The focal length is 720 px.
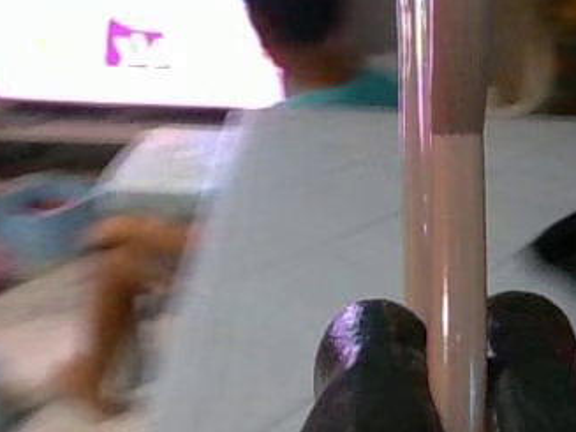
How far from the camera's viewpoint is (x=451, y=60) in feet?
0.268

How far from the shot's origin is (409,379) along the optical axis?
7.3 centimetres

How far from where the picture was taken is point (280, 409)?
1.039ft

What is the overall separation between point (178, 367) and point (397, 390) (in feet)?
0.960

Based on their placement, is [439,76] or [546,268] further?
[546,268]

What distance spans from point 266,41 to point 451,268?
1040 millimetres

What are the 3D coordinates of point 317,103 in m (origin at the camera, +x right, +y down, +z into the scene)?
(0.046, -0.163, 1.071)

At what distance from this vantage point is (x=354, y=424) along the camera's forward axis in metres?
0.065

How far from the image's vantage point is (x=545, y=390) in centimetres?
6.9

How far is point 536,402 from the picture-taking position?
67 millimetres

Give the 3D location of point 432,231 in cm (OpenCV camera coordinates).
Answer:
(1.6, 0.2, 8.0)

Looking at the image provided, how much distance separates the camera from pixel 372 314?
0.088 metres

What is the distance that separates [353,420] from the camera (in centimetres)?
6.6
